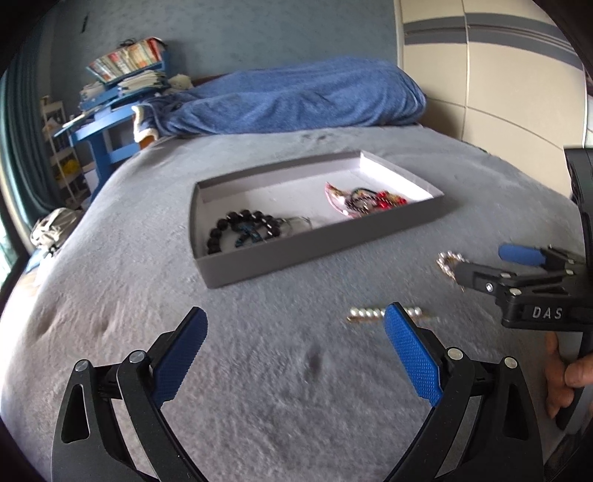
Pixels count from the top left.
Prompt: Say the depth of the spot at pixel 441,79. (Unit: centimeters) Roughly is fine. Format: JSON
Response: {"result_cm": 109}

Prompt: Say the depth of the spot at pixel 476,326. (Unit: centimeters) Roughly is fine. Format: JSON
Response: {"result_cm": 13}

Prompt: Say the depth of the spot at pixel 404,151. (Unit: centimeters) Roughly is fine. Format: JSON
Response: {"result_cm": 54}

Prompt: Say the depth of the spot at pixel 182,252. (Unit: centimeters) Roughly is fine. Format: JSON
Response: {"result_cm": 23}

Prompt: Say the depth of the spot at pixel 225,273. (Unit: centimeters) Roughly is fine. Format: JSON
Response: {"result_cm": 18}

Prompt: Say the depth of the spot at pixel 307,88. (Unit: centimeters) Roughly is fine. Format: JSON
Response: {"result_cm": 89}

